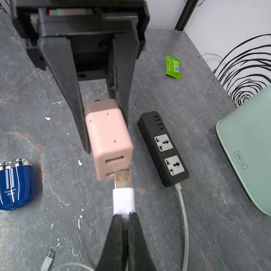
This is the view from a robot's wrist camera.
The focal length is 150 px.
Can the hand, opened 8.8 cm, get around the black power strip at x=162, y=147?

yes

Say the depth of the black power strip at x=162, y=147.

approximately 32.5 cm

Tell me how long the black power strip at x=162, y=147 is, end to end.

approximately 15.6 cm

